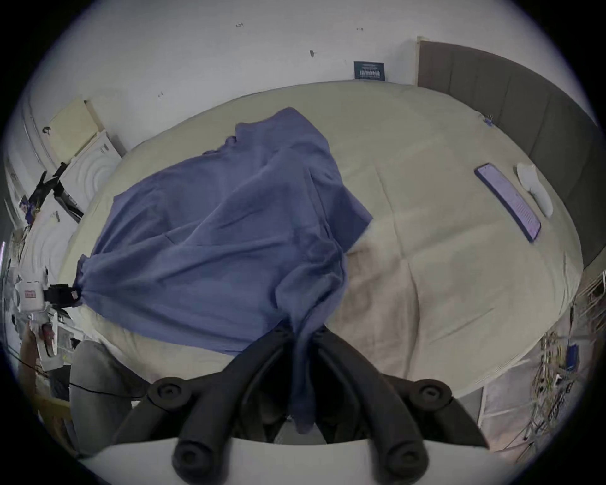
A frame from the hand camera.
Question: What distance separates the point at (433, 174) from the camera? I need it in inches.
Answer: 7.9in

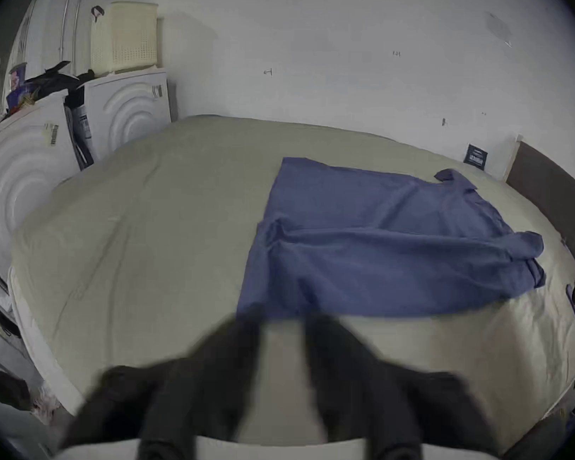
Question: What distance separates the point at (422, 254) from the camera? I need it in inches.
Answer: 8.8in

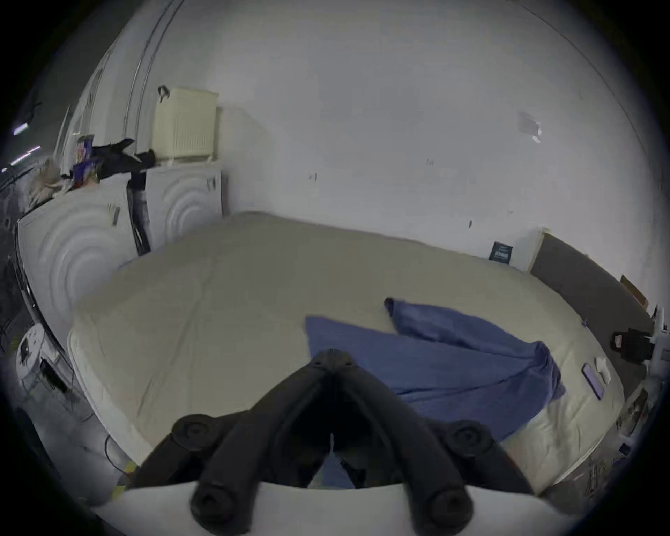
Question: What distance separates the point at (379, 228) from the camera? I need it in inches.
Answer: 44.3in

